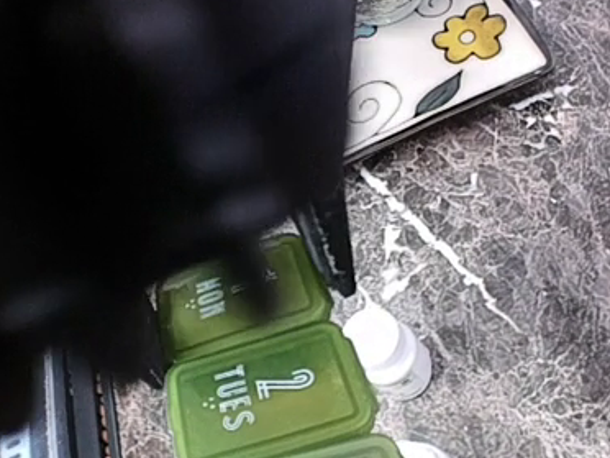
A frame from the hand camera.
I'd like the distance from the camera to the point at [486, 340]. Report lengths in centimetres. Its depth is about 25.3 centimeters.
In the actual world, the point at [433, 286] is how far from the point at [486, 340]? Report lengths in centimetres. Straight line: 4.0 centimeters.
Distance from the point at [441, 427] to the point at [532, 53]? Report lengths in centimetres. They're about 20.9 centimeters apart.
The point at [571, 94] is how far from the camera? Report lengths in centimetres. Approximately 29.0 centimeters.
